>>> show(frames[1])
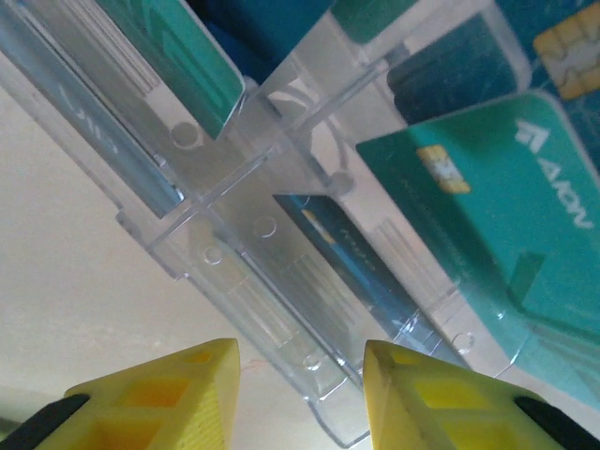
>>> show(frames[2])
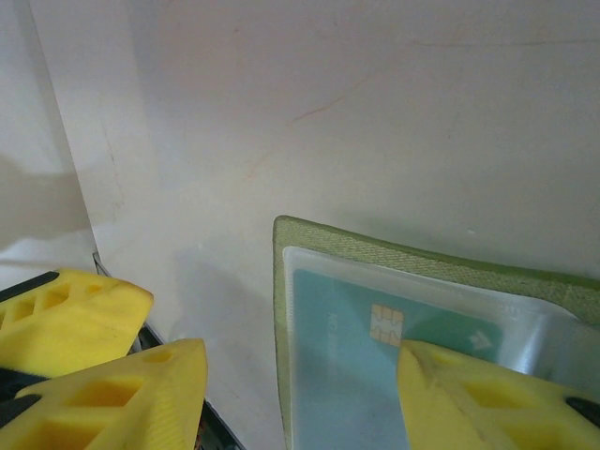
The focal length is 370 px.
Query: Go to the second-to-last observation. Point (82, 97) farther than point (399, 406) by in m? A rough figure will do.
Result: 0.06 m
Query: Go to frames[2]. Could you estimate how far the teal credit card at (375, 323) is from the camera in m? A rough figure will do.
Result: 0.10 m
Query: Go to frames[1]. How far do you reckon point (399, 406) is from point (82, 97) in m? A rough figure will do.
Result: 0.13 m
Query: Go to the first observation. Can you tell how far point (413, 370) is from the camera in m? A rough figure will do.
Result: 0.07 m
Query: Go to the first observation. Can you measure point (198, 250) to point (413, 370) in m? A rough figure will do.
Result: 0.09 m
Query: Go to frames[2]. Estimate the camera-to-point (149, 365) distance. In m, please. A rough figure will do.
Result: 0.08 m
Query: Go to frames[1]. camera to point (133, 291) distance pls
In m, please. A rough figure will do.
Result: 0.14 m
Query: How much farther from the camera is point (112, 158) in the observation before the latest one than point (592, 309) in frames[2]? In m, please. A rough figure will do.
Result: 0.05 m
